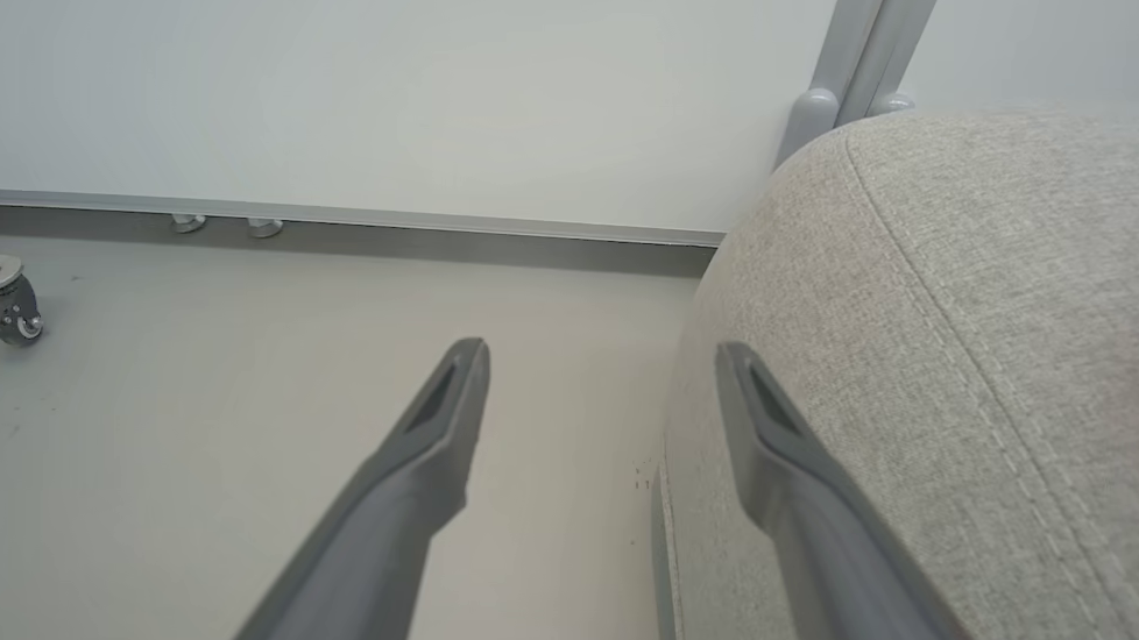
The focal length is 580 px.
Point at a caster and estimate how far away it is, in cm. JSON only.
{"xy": [8, 319], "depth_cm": 51.3}
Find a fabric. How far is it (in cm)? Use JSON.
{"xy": [967, 261], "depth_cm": 17.0}
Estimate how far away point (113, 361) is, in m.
0.540
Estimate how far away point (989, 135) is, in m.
0.211
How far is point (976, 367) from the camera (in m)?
0.149
